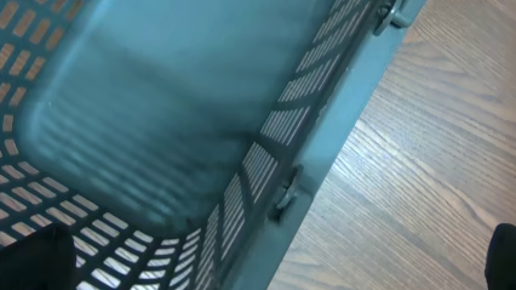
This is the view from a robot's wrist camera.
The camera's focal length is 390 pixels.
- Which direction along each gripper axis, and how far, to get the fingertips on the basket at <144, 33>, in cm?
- left: 14.5 cm, down: 4.7 cm, forward: 35.8 cm
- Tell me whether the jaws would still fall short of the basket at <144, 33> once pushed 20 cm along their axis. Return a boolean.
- true
